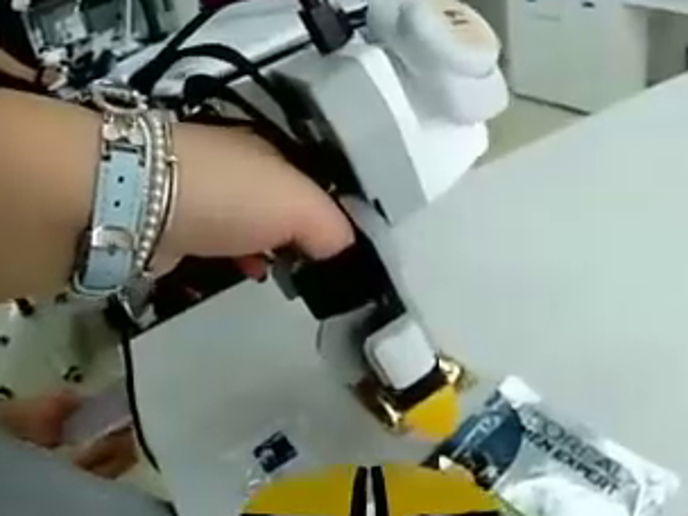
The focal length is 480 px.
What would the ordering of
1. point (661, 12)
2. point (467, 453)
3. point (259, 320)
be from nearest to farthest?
1. point (467, 453)
2. point (259, 320)
3. point (661, 12)

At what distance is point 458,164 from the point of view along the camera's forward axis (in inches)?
7.00

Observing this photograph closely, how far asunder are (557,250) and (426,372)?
21.3 cm

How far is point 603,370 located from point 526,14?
283.8 cm

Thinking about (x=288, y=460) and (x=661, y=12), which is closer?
(x=288, y=460)

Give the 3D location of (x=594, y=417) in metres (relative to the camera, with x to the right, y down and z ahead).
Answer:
(0.137, 0.089, 0.228)

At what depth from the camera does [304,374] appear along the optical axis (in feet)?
0.99

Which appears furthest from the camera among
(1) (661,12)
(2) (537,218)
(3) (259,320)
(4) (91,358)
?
(1) (661,12)

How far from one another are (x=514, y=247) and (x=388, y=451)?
204mm

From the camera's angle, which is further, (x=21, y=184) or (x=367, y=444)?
(x=367, y=444)

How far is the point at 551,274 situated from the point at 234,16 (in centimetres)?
47.9

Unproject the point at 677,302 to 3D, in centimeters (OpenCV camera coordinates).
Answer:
(23.5, 3.2, 27.9)

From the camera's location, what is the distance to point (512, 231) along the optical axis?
0.39m

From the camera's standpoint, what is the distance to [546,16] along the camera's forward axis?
2346 millimetres

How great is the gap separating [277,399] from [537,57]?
2.88 meters

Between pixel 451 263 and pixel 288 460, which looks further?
pixel 451 263

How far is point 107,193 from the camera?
12.1 cm

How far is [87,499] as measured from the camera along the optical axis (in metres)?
0.19

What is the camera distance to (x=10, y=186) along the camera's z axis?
4.28 inches

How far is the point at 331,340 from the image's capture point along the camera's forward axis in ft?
0.63

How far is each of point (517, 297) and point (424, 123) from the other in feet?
0.66

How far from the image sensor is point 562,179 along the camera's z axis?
1.467ft

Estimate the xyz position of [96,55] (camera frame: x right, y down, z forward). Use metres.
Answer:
(-0.313, -0.251, 0.503)
